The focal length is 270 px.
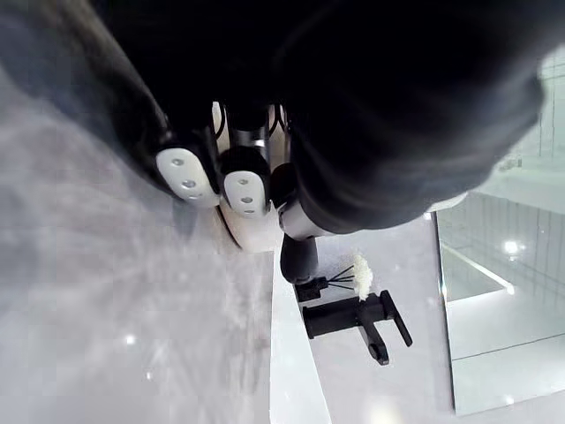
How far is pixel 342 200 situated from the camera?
74 millimetres

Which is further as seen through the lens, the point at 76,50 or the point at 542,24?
the point at 76,50

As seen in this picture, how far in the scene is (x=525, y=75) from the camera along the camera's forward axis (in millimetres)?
45

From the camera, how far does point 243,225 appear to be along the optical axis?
174 mm

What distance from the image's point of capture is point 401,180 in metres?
0.063

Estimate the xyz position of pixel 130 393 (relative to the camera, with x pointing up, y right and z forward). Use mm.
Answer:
(-46, -43, 73)

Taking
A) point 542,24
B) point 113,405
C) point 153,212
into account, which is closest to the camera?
point 542,24

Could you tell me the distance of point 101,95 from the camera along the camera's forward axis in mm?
79

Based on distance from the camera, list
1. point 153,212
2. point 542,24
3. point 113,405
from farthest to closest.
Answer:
point 153,212
point 113,405
point 542,24

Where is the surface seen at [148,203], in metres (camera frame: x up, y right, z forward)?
(0.006, -0.049, 0.092)

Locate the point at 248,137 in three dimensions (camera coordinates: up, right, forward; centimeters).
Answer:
(3.6, -1.8, 11.6)

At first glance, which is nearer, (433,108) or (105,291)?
(433,108)

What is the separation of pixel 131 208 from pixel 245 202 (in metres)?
0.044

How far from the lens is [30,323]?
0.051 m

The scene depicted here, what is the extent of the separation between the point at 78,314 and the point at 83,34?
73mm

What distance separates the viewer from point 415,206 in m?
0.073

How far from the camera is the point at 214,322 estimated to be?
126 mm

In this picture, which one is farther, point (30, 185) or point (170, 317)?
point (170, 317)

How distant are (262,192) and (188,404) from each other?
0.084 m

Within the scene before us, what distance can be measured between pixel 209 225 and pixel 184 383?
70mm

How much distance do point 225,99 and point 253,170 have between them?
26mm

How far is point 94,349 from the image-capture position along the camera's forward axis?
6.3cm
